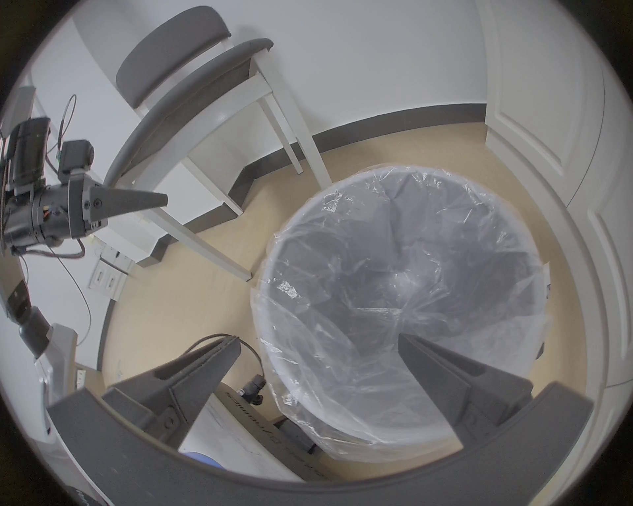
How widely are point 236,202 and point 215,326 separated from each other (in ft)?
1.806

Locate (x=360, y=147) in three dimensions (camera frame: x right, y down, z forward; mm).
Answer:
(184, -451, 643)

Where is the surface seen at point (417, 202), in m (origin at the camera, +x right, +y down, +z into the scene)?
(0.107, -0.055, 0.162)

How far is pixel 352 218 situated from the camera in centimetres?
19.1

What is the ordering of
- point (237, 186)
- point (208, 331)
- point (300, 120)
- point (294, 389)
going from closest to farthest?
1. point (294, 389)
2. point (300, 120)
3. point (208, 331)
4. point (237, 186)

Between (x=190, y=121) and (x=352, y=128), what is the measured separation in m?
0.653

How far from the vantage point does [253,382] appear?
0.243 m

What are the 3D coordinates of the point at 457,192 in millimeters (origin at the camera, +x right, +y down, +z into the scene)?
(130, -57, 126)

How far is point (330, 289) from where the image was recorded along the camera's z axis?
19.5cm

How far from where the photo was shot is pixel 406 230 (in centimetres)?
18.9

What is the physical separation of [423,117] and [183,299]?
1297 mm

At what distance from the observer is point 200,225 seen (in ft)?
2.609

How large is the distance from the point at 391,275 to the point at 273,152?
78.9 cm

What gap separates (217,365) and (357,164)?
680 millimetres

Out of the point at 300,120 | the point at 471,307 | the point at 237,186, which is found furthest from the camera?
the point at 237,186

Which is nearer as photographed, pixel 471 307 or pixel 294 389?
pixel 294 389

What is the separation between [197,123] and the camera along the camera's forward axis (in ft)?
0.642

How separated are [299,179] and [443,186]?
633 mm

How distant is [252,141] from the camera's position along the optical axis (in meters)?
0.687

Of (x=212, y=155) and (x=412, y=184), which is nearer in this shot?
(x=412, y=184)

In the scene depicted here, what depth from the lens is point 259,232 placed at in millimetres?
605

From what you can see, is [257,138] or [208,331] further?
[257,138]

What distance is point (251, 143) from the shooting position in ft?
2.284
